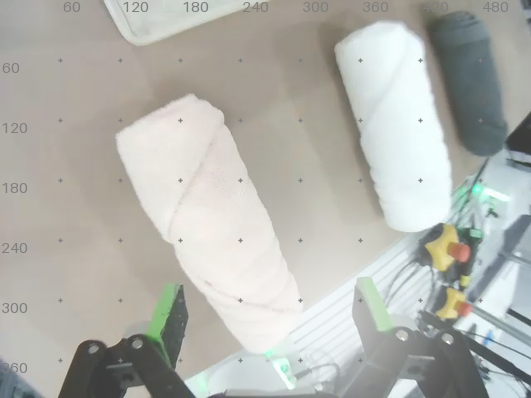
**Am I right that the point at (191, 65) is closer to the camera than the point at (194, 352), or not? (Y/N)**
Y

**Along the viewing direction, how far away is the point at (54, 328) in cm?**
I'd say 22.4 cm.

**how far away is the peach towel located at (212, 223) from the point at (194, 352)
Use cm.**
Around 17.7 cm, point to point.

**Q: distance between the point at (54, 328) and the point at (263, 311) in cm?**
They're about 20.7 cm apart.

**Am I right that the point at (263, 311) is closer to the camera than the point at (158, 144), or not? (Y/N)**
N

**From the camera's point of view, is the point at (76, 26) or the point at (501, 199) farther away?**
The point at (501, 199) is further.

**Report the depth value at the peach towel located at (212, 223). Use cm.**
I'd estimate 19.3 cm.

